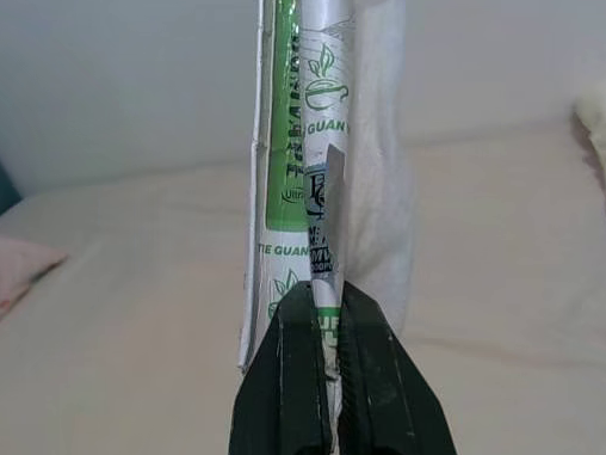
Query: Distance between pixel (576, 444) and pixel (248, 386) please
Give it in centimeters. Format: JSON
Result: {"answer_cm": 44.2}
Query: Compute the norm of the vector from pixel (141, 241) to pixel (449, 146). Give it in centimeters. Format: JSON
Result: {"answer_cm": 57.6}
Query: In terms of depth, which comes first from the camera: pixel (397, 184) or pixel (449, 146)? Format: JSON
Result: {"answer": "pixel (397, 184)"}
Query: Judge whether pixel (519, 360) lies more than 20 cm away from the camera. Format: JSON
Result: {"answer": true}
Query: Say the depth of pixel (248, 386). Give it in centimeters. Format: JSON
Result: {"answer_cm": 7.5}
Query: Which is nearer to us in this shot, pixel (141, 241) or pixel (576, 444)? Format: JSON
Result: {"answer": "pixel (576, 444)"}
Query: distance from camera to pixel (94, 240)? Give it in centimeters. Format: JSON
Result: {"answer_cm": 89.6}
